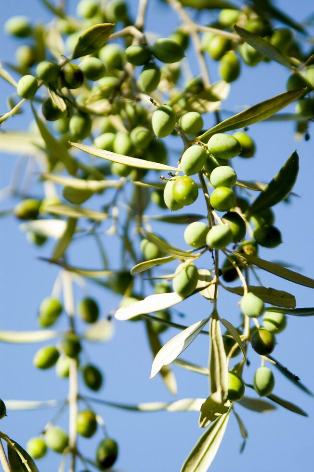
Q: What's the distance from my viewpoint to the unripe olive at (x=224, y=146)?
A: That's 19.0 in.
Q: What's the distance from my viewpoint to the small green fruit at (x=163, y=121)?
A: That's 19.6 in.
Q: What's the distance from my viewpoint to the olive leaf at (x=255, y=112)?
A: That's 19.4 in.
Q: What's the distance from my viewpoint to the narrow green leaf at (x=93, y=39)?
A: That's 20.8 in.
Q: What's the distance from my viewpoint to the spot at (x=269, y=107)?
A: That's 19.4 in.
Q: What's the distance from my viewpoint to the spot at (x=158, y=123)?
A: That's 19.7 in.
